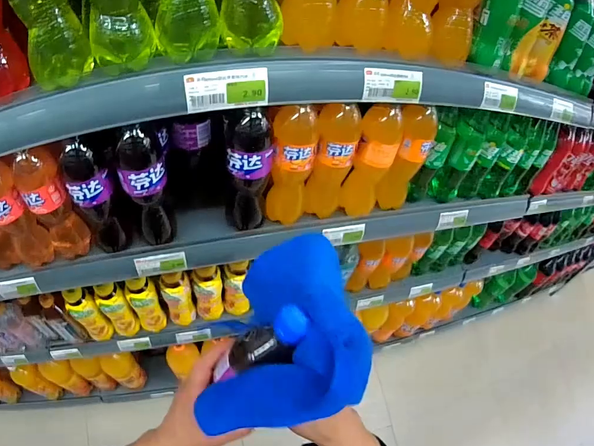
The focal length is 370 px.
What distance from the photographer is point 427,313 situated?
117.0 cm

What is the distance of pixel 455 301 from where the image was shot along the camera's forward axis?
3.837 ft

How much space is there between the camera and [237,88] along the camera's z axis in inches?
13.26

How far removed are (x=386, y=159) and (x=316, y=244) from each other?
0.25 meters

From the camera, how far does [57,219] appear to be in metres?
0.43

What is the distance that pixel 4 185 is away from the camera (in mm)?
350

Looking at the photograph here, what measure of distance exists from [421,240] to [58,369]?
1.03 m

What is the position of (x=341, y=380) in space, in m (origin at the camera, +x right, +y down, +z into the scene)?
(0.036, 0.111, 0.246)

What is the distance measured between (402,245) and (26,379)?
1.11 meters

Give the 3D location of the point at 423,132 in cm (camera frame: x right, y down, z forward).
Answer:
(19.5, -13.7, 51.8)

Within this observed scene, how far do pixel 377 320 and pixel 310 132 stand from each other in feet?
2.65

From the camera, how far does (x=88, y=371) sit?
855mm

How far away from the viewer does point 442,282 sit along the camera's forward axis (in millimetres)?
1065

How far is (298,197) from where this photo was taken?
1.817 ft

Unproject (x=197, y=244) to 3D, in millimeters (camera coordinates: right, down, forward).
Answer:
(-153, 33, 545)

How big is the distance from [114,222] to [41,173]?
13.4 cm

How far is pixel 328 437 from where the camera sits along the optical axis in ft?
0.92

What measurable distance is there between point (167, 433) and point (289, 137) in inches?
14.70
